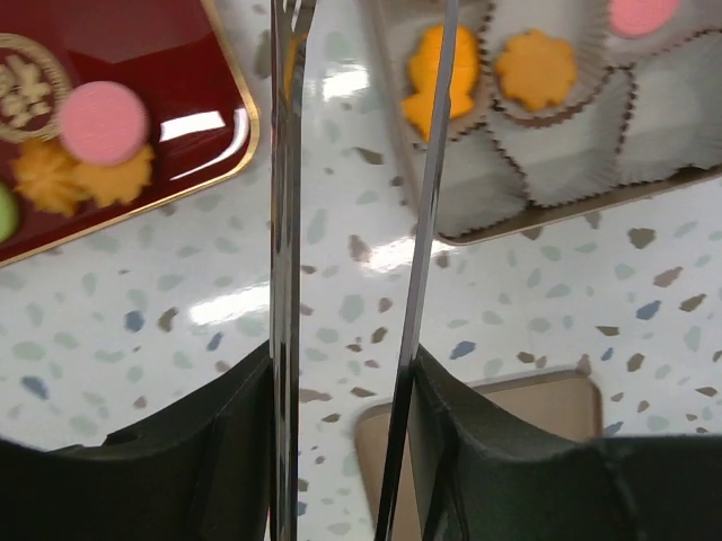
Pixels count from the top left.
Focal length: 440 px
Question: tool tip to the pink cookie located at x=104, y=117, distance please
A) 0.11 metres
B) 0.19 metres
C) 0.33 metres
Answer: B) 0.19 metres

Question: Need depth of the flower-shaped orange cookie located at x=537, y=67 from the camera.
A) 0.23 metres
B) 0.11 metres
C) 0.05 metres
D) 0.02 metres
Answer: A) 0.23 metres

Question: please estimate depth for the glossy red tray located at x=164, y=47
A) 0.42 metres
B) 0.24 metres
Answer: B) 0.24 metres

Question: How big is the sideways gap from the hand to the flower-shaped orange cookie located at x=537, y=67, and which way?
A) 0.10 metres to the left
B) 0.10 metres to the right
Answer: B) 0.10 metres to the right

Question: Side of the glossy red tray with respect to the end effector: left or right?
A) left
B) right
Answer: A) left

